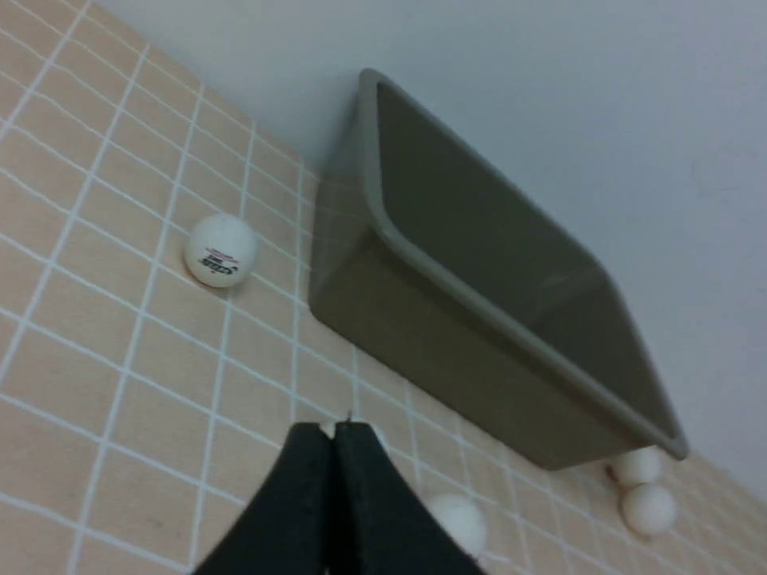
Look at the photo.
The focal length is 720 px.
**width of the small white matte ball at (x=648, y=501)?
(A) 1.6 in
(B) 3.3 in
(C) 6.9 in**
A

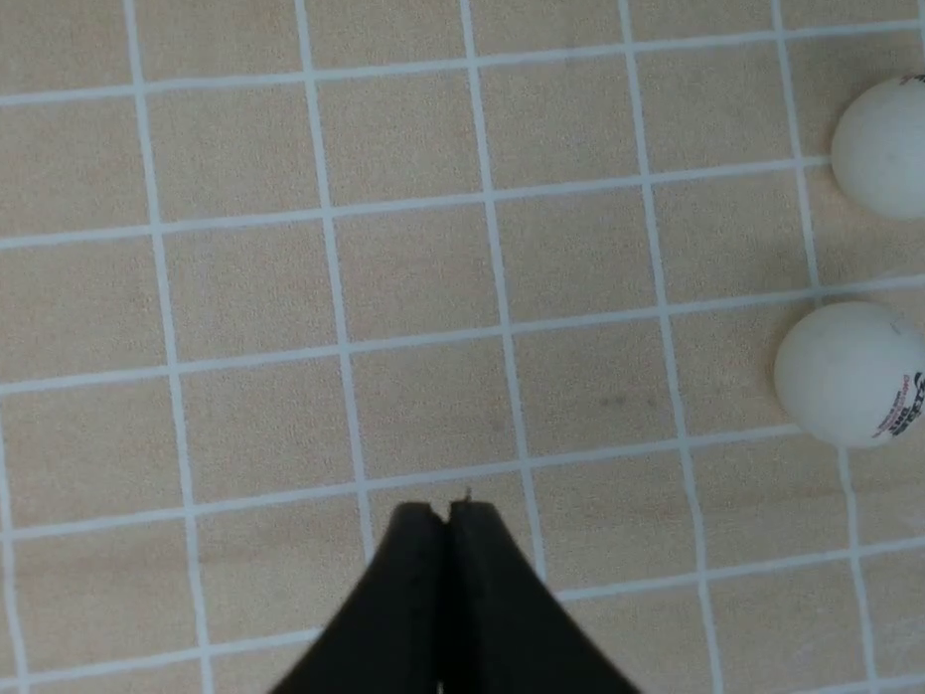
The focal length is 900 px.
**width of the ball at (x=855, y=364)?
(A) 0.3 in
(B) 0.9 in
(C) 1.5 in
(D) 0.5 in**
C

